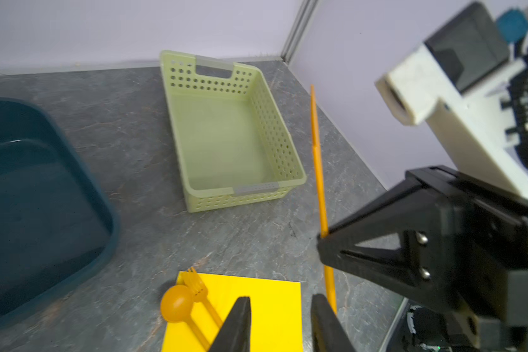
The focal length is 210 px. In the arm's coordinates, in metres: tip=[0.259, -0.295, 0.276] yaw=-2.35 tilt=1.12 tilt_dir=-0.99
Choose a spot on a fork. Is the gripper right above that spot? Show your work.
Fork: pixel (191, 279)
Where the gripper would land: (198, 336)
Offset right in the image ~ -0.022 m
Offset up in the image ~ 0.065 m
Image right, in the arm's axes = (cos(yaw), sin(yaw)) = (cos(-2.35), sin(-2.35)) = (-0.703, -0.711)
Image up, in the arm's axes = (-sin(yaw), cos(yaw)) = (0.711, -0.703)
Move = offset right * image right + offset up * image up = -0.022 * (-0.703, -0.711) + 0.065 * (0.711, -0.703) = (0.062, -0.030) m
Goal = tip + move = (0.259, -0.295) + (0.062, -0.030) = (0.321, -0.325) m
Length of the move = sqrt(0.062**2 + (-0.030)**2) = 0.069 m
Lined up (within 0.02 m)? 0.069 >= 0.02, so no
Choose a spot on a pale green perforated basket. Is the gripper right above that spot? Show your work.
Pale green perforated basket: pixel (236, 151)
Where the gripper would land: (198, 336)
Offset right in the image ~ 0.017 m
Offset up in the image ~ 0.311 m
Image right, in the arm's axes = (cos(yaw), sin(yaw)) = (cos(-2.35), sin(-2.35)) = (-0.703, -0.711)
Image up, in the arm's axes = (-sin(yaw), cos(yaw)) = (0.711, -0.703)
Move = offset right * image right + offset up * image up = 0.017 * (-0.703, -0.711) + 0.311 * (0.711, -0.703) = (0.209, -0.231) m
Goal = tip + move = (0.259, -0.295) + (0.209, -0.231) = (0.468, -0.526) m
Length of the move = sqrt(0.209**2 + (-0.231)**2) = 0.312 m
Lined up (within 0.02 m)? 0.312 >= 0.02, so no
